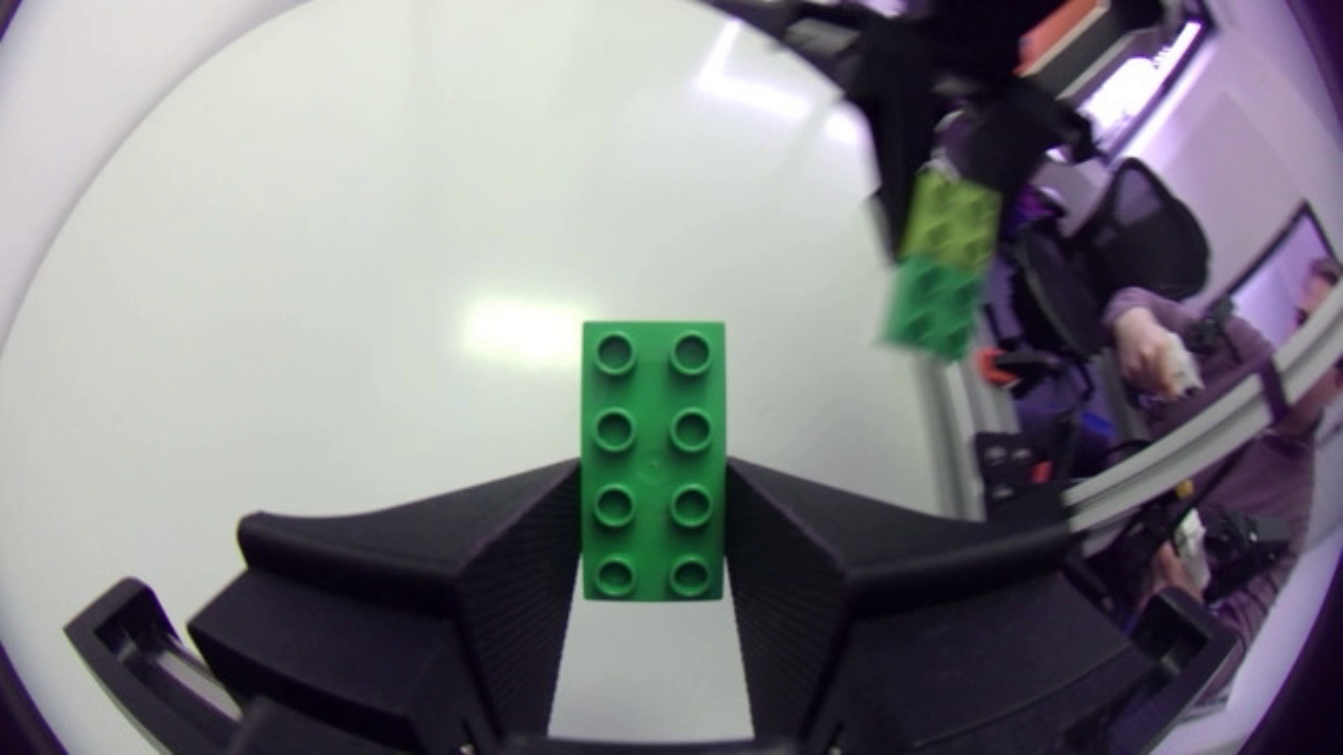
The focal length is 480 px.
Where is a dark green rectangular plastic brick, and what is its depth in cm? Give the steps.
Position in the image: (653, 462)
Endpoints: (580, 461), (725, 461)
Span in the image = 725 - 580 = 145 px
True span ≈ 3.1 cm
Distance from the camera = focal length · true span / span in the image = 480 · 3.1 / 145 = 10.3 cm
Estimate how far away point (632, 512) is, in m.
0.094
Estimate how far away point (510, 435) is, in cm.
23.9
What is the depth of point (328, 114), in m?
0.325
